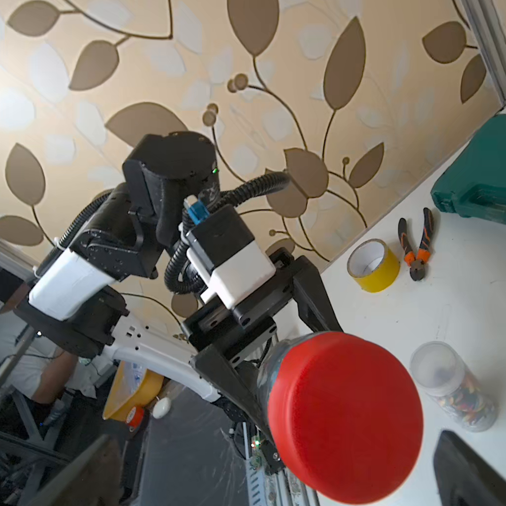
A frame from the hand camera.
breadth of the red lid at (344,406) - 65 mm
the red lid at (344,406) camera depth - 135 mm
